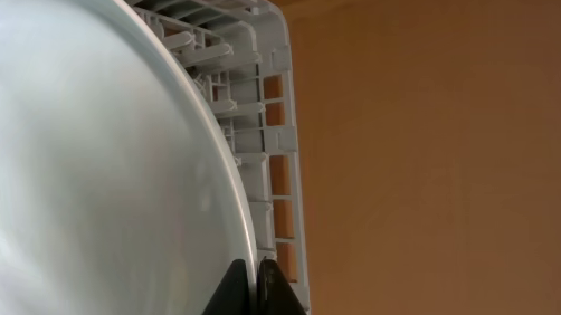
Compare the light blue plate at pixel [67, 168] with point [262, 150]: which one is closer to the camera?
The light blue plate at pixel [67, 168]
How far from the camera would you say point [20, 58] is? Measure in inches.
5.0 in
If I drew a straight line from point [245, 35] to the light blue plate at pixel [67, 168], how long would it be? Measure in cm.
32.3 cm
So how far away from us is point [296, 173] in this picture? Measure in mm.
435 mm
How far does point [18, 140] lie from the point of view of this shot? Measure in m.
0.138 m
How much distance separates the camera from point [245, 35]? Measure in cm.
42.1 cm
